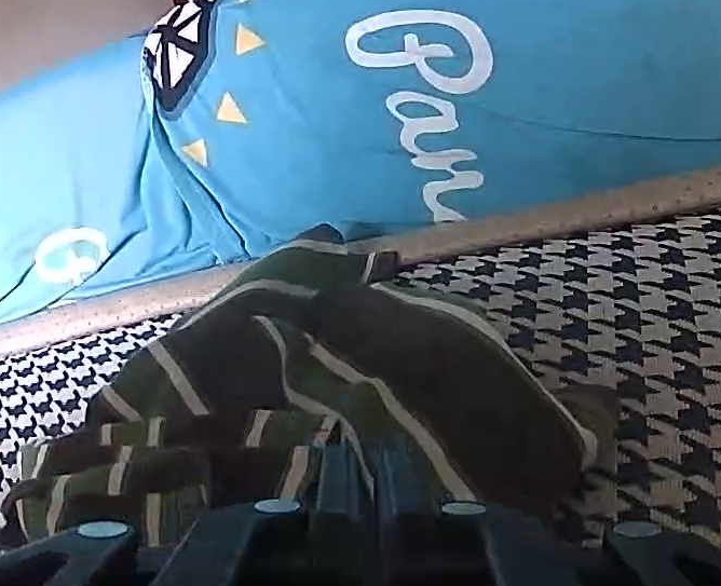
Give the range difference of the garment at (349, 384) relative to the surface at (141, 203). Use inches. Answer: about -8.3 in
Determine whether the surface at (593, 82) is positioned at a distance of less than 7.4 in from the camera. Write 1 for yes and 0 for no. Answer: 0
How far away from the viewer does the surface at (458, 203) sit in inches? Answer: about 18.4 in
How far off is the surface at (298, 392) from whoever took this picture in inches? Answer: about 12.5 in
